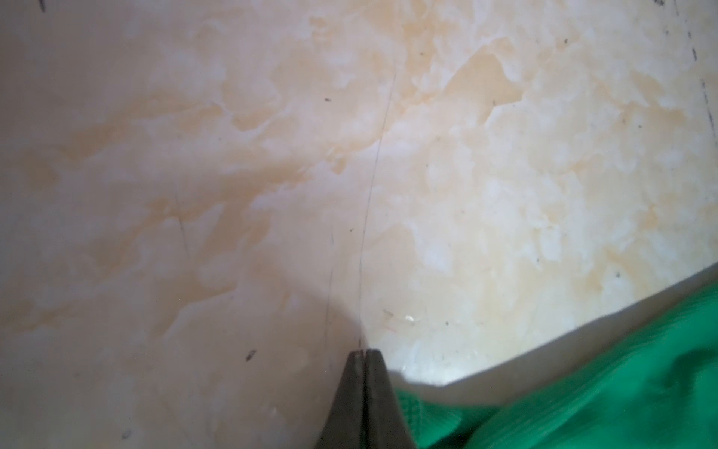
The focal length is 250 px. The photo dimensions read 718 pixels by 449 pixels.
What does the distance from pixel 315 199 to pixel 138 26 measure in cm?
8.0

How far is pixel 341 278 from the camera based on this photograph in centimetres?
9.9

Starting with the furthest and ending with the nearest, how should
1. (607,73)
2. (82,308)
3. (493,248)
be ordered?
(607,73)
(493,248)
(82,308)

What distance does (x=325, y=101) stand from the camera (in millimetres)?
100

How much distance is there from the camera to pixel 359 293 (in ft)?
0.330

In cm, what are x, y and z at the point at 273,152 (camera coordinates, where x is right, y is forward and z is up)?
(-3.4, 9.5, 2.5)

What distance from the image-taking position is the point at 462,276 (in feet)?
0.368

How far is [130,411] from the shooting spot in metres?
0.081

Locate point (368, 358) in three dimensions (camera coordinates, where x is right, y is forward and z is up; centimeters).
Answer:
(0.2, 8.8, -4.4)

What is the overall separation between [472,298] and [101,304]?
13.7 centimetres

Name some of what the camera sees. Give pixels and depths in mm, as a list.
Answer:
- beige marbled table (466, 174): 115 mm

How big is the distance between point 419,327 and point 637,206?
0.476 feet

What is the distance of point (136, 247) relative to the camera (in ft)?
0.272

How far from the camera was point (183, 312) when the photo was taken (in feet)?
0.280

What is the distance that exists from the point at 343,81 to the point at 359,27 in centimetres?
2.4

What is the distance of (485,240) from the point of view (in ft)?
0.381

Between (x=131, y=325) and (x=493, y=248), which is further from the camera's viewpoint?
(x=493, y=248)

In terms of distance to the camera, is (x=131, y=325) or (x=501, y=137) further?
(x=501, y=137)
